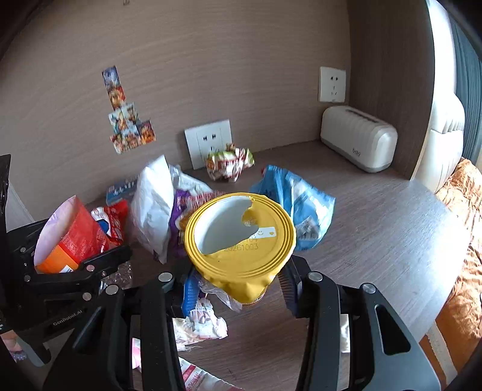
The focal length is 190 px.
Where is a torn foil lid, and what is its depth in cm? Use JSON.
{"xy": [241, 231], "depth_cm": 9.7}
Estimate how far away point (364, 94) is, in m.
0.32
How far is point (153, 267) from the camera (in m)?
0.20
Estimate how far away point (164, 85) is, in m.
0.25
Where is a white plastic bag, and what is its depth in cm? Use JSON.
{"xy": [153, 204], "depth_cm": 18.0}
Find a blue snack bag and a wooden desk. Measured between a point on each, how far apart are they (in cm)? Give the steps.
Blue snack bag: pixel (298, 207), depth ≈ 15.7 cm
Wooden desk: pixel (376, 235), depth ≈ 19.6 cm
Gap in the image plane ≈ 13.9 cm
Depth gap = 19.6 - 15.7 = 3.9 cm
Straight-line distance = √(gap in the image plane² + depth gap²) = √(13.9² + 3.9²) = 14.4 cm
